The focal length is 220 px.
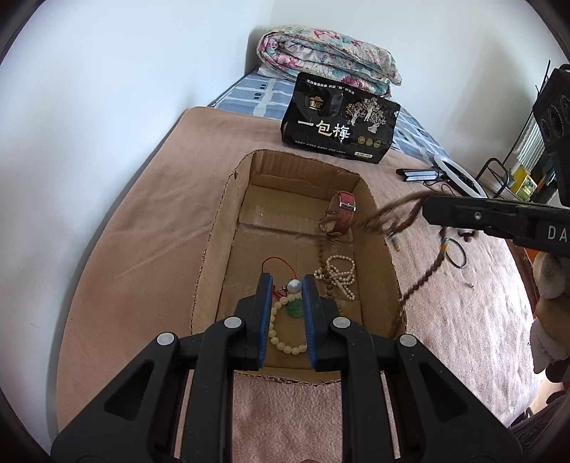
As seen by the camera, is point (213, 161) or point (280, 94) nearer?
point (213, 161)

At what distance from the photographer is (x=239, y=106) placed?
567 mm

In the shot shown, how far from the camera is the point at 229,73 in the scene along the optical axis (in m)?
0.66

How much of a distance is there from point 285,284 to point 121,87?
0.35 meters

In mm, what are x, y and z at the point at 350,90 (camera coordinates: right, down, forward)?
(125, -260, 356)

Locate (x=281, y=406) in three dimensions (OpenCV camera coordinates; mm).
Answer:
(-4, 168, 152)

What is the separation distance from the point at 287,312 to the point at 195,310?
9.7 centimetres

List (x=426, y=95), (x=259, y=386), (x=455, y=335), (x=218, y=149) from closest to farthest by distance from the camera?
(x=259, y=386)
(x=455, y=335)
(x=218, y=149)
(x=426, y=95)

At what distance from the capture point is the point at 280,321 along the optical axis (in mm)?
200

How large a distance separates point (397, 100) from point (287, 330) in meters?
1.76

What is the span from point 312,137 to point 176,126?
28.5cm

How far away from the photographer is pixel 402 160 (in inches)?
20.29

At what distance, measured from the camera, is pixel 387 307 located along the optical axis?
0.620ft

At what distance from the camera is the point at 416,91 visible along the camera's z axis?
123.2cm

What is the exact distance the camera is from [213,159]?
1.161 ft

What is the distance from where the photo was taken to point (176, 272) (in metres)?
0.21

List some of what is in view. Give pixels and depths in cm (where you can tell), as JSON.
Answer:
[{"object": "green pendant", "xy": [294, 308], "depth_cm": 20.7}, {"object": "black snack bag", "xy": [340, 123], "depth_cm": 39.6}, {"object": "silver bead", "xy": [294, 286]}, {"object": "open cardboard box", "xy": [213, 245], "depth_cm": 18.7}, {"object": "folded quilt", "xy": [328, 59], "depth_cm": 82.4}, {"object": "white pearl necklace", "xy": [340, 272]}]

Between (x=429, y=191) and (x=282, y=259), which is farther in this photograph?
(x=429, y=191)
